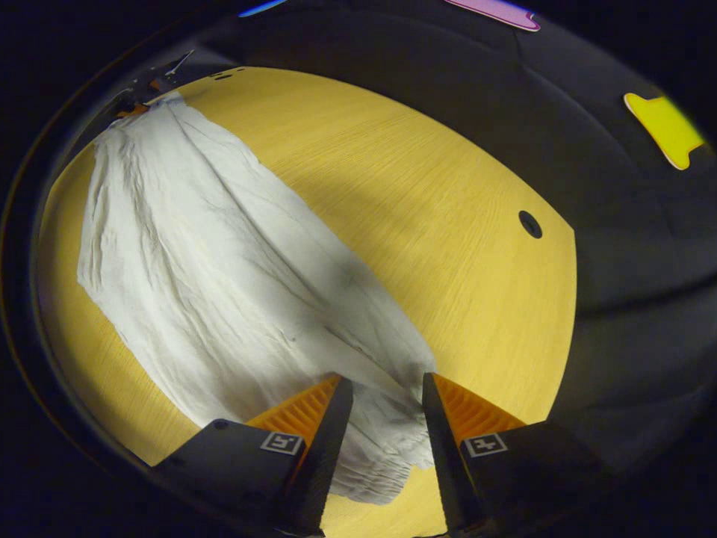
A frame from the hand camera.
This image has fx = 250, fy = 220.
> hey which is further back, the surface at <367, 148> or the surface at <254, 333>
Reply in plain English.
the surface at <367, 148>
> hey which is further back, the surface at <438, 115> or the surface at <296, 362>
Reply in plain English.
the surface at <438, 115>
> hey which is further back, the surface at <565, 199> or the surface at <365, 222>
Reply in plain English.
the surface at <565, 199>
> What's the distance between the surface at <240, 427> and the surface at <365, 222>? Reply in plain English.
About 205 mm, straight-line.
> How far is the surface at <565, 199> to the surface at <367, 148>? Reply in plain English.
approx 373 mm
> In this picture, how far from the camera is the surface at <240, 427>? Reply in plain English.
Depth: 69 mm.
